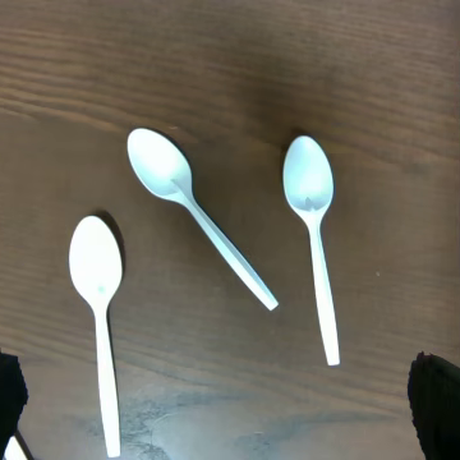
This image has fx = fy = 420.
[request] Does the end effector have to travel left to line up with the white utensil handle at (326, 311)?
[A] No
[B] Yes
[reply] [A]
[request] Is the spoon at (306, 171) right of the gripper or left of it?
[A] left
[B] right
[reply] [B]
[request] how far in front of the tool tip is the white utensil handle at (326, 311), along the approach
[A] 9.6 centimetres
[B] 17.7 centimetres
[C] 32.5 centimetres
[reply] [B]
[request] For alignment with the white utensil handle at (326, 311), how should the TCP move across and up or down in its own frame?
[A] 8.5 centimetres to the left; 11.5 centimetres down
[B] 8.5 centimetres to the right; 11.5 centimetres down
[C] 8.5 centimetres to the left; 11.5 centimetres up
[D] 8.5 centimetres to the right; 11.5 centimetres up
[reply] [B]
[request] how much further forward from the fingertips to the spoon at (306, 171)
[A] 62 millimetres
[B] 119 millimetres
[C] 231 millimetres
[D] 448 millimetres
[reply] [C]
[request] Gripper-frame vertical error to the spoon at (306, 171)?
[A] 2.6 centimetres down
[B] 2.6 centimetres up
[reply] [A]
